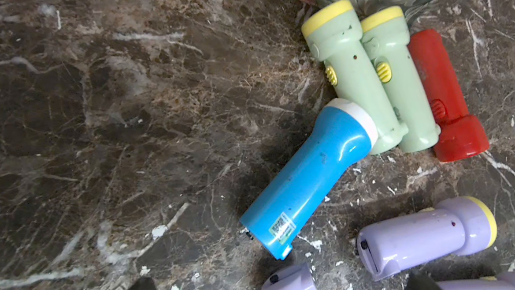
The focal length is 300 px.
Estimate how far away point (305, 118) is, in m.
0.254
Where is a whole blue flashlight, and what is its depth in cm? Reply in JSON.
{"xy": [344, 133], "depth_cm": 21.5}
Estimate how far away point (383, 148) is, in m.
0.246
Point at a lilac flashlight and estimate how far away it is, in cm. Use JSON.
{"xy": [400, 242], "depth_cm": 22.6}
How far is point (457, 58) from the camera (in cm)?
34.9
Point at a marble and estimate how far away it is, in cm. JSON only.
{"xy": [95, 88], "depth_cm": 19.6}
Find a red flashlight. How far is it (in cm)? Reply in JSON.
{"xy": [462, 141], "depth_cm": 27.1}
